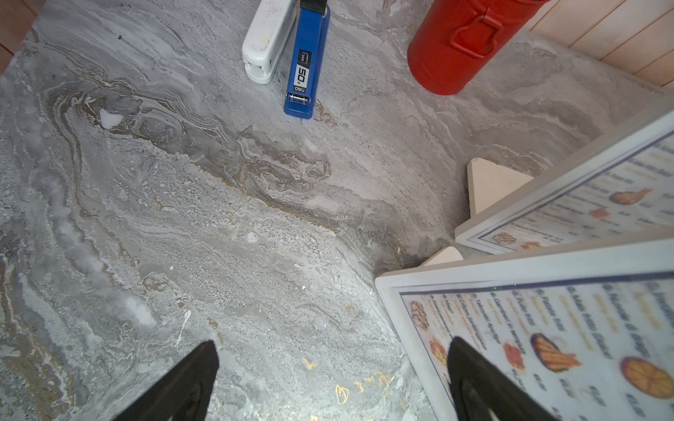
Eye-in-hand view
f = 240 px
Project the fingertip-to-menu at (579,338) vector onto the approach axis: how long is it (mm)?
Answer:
6 mm
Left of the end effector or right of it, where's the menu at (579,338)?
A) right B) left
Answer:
A
